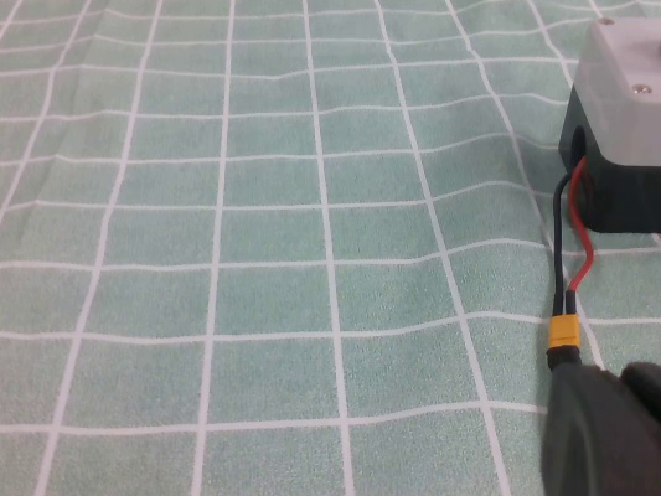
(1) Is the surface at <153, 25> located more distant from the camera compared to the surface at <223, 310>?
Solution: yes
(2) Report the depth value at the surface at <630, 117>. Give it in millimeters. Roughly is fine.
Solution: About 276 mm.
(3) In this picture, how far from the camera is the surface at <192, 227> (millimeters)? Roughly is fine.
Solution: The camera is 337 mm from the surface at <192, 227>.
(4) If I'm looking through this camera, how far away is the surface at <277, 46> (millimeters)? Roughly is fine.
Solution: Close to 456 mm.
